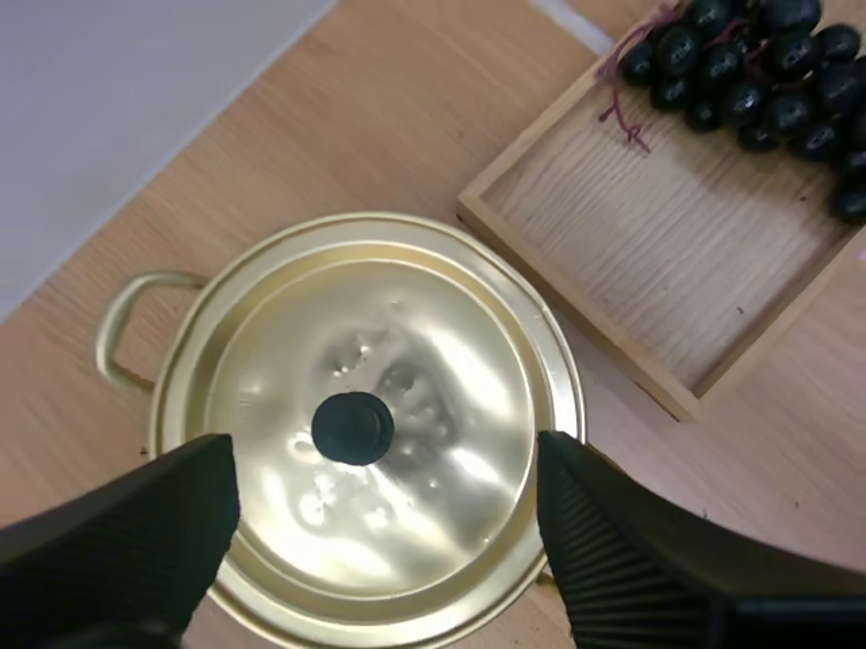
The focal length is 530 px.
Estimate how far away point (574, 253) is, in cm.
27.4
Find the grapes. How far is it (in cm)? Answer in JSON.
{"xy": [758, 69], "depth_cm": 24.5}
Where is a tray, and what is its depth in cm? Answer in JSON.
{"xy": [648, 257], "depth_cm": 27.1}
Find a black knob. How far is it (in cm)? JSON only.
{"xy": [353, 426], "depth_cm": 17.8}
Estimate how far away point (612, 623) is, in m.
0.077
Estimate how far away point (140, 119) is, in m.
0.311
